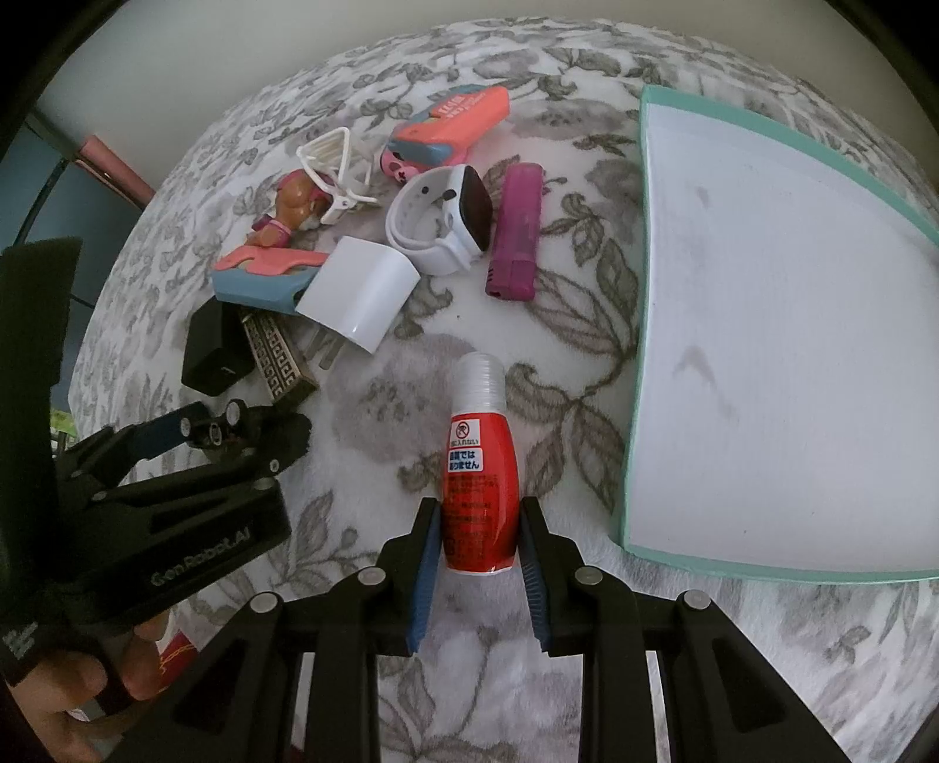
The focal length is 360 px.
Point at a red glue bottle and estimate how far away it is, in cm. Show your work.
Position in the image: (480, 470)
Edges: (478, 573), (486, 354)
Size in the image = √((486 − 478)² + (573 − 354)²) = 219 px
Real size ≈ 7.7 cm
Distance from the camera = focal length × real size / size in the image = 360 × 7.7 / 219 = 12.7 cm
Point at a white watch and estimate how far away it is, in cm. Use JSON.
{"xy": [445, 236], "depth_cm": 13.6}
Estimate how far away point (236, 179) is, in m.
0.246
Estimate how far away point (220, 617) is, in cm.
15.1
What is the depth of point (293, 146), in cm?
23.2
